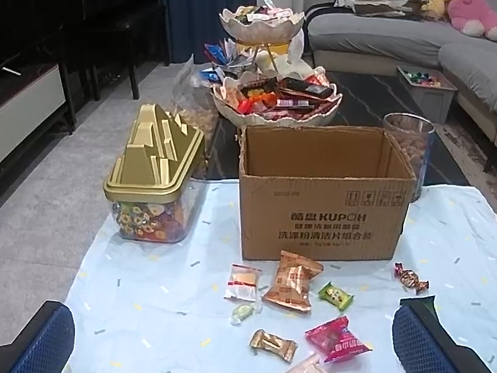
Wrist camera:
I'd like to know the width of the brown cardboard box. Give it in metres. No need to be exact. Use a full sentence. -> The physical width of the brown cardboard box comes out to 0.23 m.
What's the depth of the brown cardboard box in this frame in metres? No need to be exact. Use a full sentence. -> Seen from the camera, the brown cardboard box lies at a depth of 0.49 m.
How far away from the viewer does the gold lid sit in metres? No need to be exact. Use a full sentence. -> The gold lid has a depth from the camera of 0.56 m.
